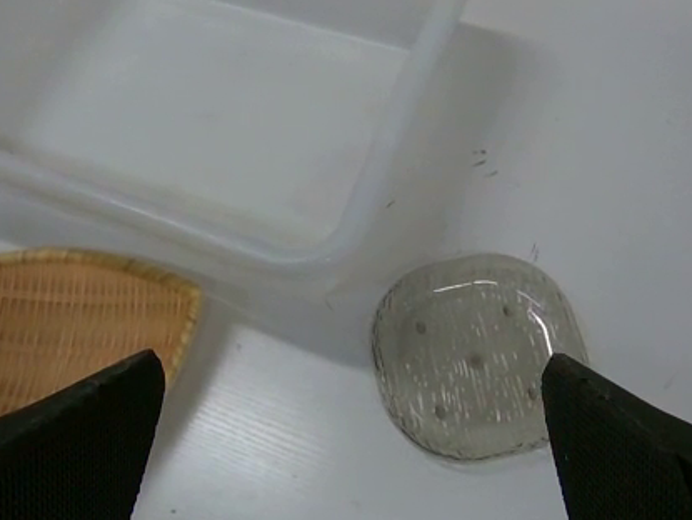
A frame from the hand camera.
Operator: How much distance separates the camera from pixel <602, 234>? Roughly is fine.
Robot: approximately 49cm
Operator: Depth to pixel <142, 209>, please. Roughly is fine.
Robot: approximately 39cm
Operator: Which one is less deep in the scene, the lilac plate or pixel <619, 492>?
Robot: I can't spot any lilac plate.
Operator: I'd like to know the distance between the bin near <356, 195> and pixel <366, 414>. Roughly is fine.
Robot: approximately 16cm
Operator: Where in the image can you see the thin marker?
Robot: No thin marker in view, so I can't say.
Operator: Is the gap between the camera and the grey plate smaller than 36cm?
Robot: no
